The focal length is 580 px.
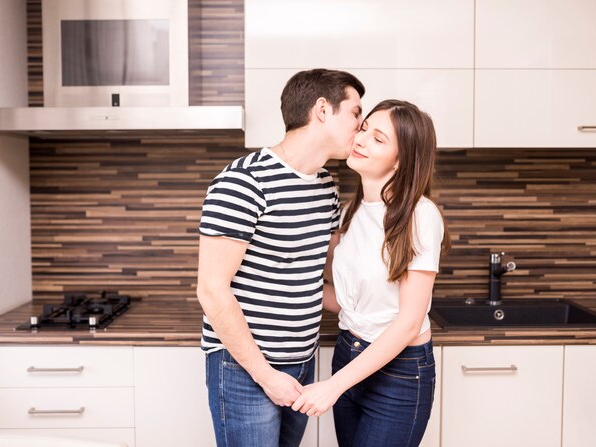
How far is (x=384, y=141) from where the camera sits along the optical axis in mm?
1454

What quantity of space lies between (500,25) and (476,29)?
88 millimetres

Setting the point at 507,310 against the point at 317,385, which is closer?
the point at 317,385

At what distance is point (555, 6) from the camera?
2.11m

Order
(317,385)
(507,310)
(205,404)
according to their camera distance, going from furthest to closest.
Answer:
(507,310) > (205,404) > (317,385)

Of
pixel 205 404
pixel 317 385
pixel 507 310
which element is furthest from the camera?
pixel 507 310

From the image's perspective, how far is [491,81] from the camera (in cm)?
213

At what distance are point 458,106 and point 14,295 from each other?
190 centimetres

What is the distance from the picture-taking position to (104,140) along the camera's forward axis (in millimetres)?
2490

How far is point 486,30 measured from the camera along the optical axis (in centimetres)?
212

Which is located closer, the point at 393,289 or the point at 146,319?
the point at 393,289

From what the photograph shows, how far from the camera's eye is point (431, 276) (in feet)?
4.62

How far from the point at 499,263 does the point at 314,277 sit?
48.5 inches

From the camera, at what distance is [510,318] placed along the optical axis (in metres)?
2.46

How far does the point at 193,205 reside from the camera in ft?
8.27

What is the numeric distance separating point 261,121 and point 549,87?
1.06 m

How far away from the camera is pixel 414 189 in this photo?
1.42 m

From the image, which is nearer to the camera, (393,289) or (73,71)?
(393,289)

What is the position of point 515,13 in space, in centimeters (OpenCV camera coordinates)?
(79, -76, 212)

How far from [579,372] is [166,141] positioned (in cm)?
183

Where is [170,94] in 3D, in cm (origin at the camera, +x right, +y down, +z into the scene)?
(-48, -48, 219)

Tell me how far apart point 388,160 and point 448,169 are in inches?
45.3

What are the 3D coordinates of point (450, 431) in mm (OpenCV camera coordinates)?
(530, 723, 2023)
